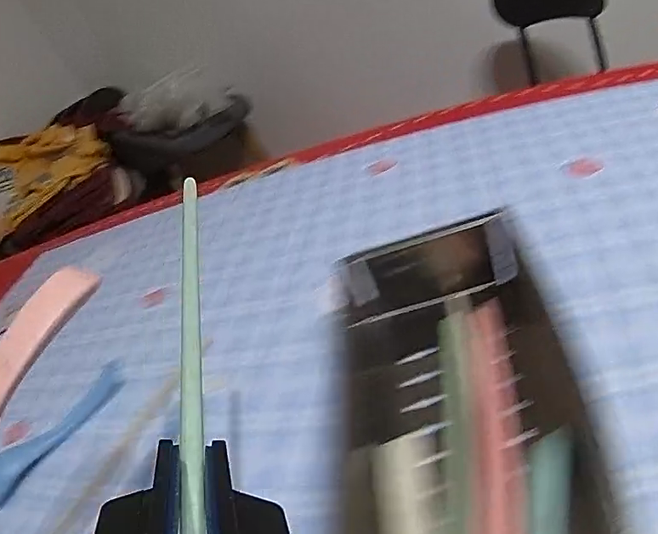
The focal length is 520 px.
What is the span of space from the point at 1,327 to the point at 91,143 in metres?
0.59

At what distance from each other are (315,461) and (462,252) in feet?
0.43

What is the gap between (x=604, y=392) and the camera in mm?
205

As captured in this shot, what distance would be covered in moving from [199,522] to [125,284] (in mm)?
414

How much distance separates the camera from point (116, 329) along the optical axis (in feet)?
1.32

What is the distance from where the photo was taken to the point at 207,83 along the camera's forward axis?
1082mm

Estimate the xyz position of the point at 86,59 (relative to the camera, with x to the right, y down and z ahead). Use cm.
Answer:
(-61.8, -58.5, 123.1)

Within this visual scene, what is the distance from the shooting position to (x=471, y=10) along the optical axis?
1.07 meters

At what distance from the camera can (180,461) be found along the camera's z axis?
0.11 m

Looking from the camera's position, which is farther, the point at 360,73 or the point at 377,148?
the point at 360,73

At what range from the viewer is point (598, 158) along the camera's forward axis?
1.145 ft

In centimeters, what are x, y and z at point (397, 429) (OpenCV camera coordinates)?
(3.4, 7.2, 23.1)

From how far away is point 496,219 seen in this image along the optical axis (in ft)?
0.87

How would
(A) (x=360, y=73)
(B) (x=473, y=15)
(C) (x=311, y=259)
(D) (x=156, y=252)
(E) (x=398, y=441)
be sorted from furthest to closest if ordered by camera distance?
(A) (x=360, y=73) > (B) (x=473, y=15) > (D) (x=156, y=252) > (C) (x=311, y=259) > (E) (x=398, y=441)

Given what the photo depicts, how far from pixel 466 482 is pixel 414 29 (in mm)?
1139

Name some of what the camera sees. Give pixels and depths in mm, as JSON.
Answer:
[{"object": "metal tray", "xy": [426, 257], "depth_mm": 280}]

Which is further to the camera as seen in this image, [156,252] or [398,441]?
[156,252]

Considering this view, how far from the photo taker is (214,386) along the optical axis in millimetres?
302
